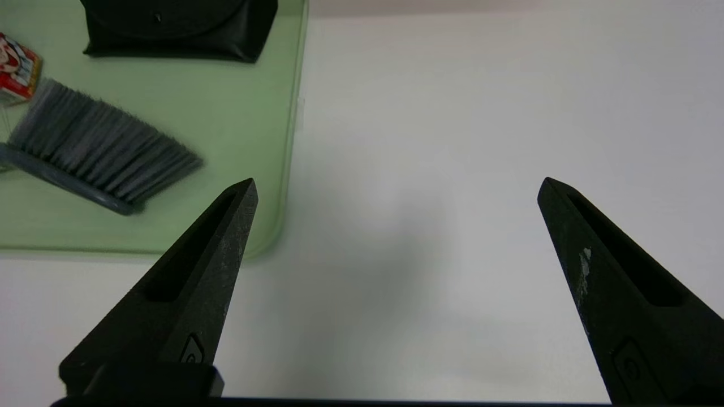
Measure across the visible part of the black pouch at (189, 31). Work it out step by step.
Actual size ~ 15.7 cm
Edge pixels: (88, 31), (268, 31)
Size in pixels = 268 - 88 = 180 px
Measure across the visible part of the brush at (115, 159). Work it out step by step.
Actual size ~ 12.3 cm
Edge pixels: (21, 119), (171, 184)
Size in pixels = sqrt((171 - 21)**2 + (184 - 119)**2) = 163 px
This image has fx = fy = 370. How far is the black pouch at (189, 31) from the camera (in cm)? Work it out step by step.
Depth = focal length * actual size / size in pixels = 370 * 15.7 / 180 = 32.3 cm
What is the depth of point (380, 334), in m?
0.245
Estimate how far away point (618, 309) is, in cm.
7.8
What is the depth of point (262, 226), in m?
0.274
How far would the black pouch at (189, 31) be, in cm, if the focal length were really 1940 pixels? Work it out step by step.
Depth = focal length * actual size / size in pixels = 1940 * 15.7 / 180 = 169.2 cm
